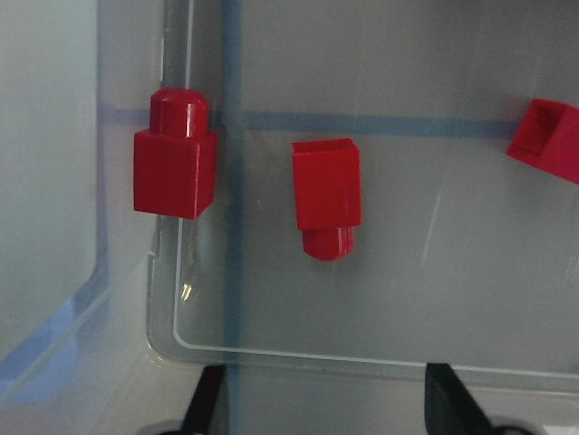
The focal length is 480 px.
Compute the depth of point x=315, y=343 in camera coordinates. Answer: It's roughly 11.4 inches from the lens.
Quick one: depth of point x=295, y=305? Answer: It's 11.1 inches away.
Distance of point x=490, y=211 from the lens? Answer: Point x=490, y=211 sits about 10.5 inches away.
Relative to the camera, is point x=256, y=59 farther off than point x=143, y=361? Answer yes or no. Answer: No
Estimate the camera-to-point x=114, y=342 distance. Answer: Looks like 9.6 inches.
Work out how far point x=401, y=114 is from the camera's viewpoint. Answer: Close to 9.9 inches.
